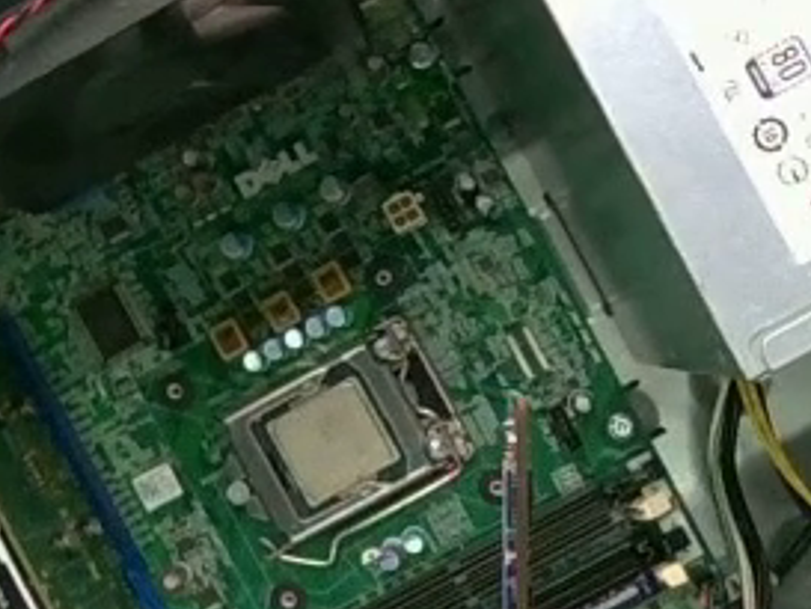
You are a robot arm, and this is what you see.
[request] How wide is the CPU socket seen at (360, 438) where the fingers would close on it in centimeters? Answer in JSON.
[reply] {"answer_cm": 6.6}
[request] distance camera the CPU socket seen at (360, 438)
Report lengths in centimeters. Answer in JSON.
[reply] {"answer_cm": 36.6}
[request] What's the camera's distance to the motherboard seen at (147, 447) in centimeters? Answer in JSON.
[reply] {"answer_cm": 37.2}
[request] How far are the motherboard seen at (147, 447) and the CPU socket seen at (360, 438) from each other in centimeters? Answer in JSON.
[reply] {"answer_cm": 6.9}
